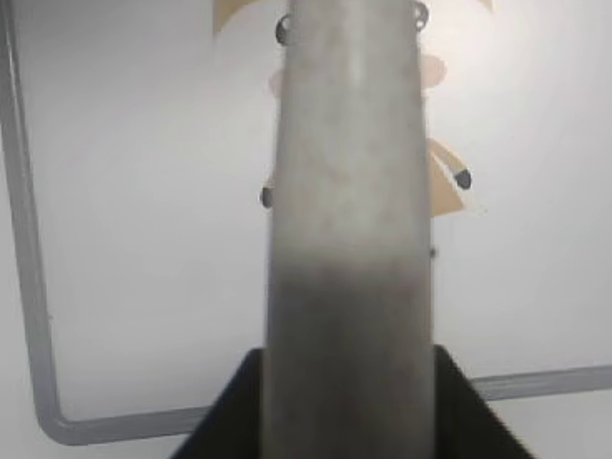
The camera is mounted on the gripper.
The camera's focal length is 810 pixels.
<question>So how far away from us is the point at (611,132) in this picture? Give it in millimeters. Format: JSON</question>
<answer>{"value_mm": 256}</answer>
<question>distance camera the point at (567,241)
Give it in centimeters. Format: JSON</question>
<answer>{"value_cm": 26}</answer>
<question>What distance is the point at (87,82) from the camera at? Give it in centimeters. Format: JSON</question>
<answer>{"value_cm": 27}</answer>
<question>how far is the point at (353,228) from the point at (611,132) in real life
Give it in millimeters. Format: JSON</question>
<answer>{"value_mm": 203}</answer>
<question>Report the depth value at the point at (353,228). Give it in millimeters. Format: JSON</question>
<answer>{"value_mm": 78}</answer>
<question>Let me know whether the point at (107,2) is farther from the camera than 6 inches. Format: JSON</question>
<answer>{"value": true}</answer>
